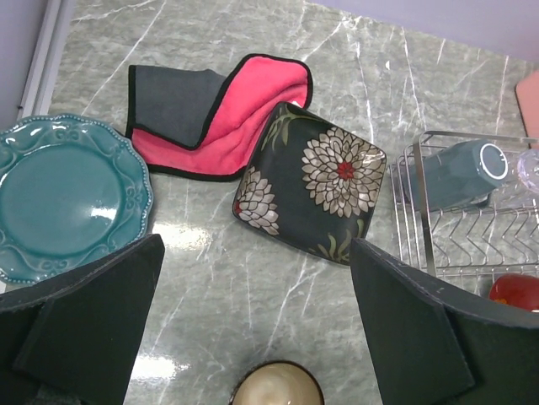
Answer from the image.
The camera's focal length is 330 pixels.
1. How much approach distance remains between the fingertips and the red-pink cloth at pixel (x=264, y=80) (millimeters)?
364
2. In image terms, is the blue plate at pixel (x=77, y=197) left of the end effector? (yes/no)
Yes
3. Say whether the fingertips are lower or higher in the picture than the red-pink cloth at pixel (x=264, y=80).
Lower
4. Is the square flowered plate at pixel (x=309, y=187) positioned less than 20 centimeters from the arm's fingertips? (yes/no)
No
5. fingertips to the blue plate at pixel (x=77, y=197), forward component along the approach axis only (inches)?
6.9
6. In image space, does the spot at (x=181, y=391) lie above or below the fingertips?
Below
